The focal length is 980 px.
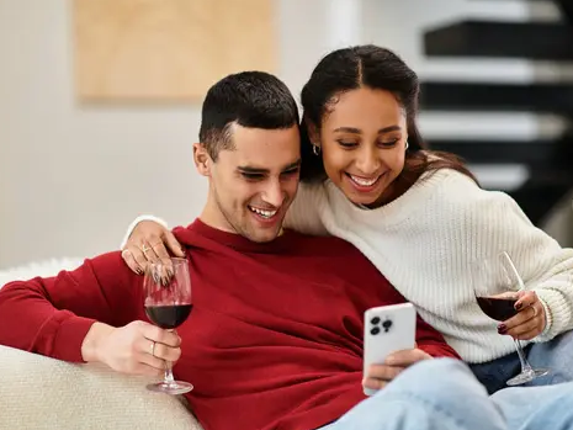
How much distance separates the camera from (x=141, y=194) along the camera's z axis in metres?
4.65

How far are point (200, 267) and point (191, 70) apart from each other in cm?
278

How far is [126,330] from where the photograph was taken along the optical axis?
1.76m

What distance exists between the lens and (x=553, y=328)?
1.93 m

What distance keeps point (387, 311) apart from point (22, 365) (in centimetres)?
71

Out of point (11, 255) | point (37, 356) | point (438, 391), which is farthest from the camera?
point (11, 255)

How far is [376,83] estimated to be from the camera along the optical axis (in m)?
1.97

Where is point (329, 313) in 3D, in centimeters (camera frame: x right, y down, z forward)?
(9, 20, 195)

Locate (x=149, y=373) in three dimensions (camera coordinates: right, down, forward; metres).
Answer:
(-0.25, 0.29, 1.78)

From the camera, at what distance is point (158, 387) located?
1.75 meters

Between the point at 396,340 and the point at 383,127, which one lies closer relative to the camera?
the point at 396,340

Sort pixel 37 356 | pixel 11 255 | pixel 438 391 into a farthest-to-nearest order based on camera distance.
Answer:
pixel 11 255 > pixel 37 356 > pixel 438 391

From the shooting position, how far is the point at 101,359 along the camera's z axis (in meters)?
1.78

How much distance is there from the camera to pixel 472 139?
444 cm

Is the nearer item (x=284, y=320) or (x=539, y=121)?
(x=284, y=320)

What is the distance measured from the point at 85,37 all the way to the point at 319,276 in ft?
9.34

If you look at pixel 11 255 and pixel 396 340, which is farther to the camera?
pixel 11 255

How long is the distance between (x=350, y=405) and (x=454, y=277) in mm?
390

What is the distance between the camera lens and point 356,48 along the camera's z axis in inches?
79.8

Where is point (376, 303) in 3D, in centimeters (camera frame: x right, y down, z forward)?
(19, 18, 203)

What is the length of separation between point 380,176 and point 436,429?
712 millimetres

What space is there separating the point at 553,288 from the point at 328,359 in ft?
1.55

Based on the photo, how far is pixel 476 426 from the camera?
138cm
